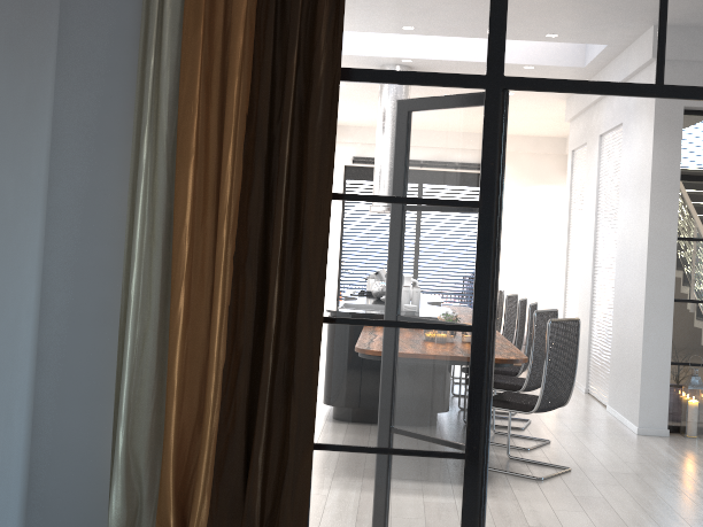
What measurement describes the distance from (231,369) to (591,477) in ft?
11.5

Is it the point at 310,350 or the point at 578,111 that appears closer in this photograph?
the point at 310,350

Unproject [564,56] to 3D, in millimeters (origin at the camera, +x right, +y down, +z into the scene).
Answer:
(883, -856, 4170)

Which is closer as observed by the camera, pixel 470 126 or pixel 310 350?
pixel 310 350

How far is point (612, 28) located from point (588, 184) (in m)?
7.06

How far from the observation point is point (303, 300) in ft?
12.6

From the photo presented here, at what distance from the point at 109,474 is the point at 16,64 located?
162 centimetres

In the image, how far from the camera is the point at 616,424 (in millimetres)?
8785

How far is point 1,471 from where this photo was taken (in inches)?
149

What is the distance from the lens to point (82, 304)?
13.3 ft

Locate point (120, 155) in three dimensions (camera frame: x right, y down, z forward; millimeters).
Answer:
(-917, -429, 4039)

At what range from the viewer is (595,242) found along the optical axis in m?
10.6

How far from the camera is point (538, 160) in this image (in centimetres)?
1662

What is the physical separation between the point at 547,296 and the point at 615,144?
6.99 metres

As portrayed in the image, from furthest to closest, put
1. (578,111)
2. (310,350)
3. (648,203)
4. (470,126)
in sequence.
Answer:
(578,111), (648,203), (470,126), (310,350)

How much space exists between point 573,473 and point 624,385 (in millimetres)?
2389

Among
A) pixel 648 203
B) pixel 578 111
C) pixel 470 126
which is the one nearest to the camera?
pixel 470 126

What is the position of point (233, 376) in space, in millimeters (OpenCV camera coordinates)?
(-451, 430, 3935)

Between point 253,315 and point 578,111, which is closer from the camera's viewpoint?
point 253,315

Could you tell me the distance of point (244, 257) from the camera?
3925mm

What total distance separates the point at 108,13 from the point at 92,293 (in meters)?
1.12

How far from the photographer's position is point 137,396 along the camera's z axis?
13.0 feet

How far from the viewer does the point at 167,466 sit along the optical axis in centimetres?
388
